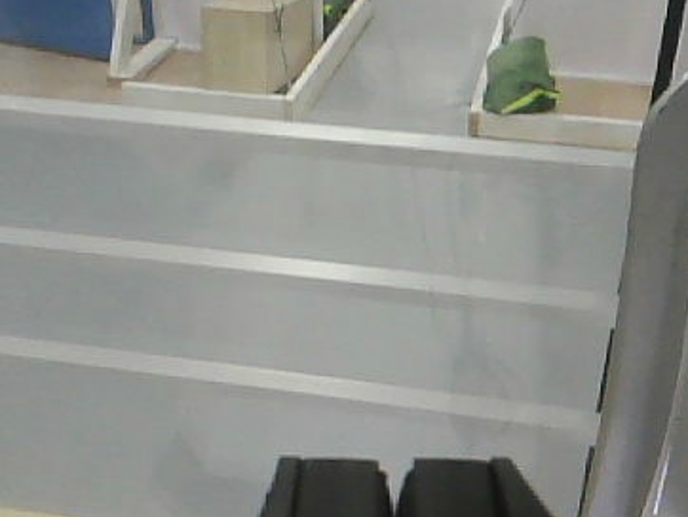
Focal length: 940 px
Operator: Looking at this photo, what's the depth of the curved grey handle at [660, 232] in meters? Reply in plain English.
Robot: Measured from the camera, the curved grey handle at [660, 232] is 0.293 m away.
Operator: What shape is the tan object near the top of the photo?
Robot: Boxy, with flat sides
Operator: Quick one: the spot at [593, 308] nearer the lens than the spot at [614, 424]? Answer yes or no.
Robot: no
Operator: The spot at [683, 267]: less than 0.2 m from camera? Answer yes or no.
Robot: no
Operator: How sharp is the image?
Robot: Somewhat soft and grainy
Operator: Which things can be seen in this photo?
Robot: A grey surface with pale stripes, a tan box, a green bundle, wooden edging, a blue panel, a curved grey part and dark gripper fingers.
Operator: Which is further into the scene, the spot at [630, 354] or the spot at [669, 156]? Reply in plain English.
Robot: Comparing the spot at [630, 354] with the spot at [669, 156], the object at greater depth is the spot at [630, 354].
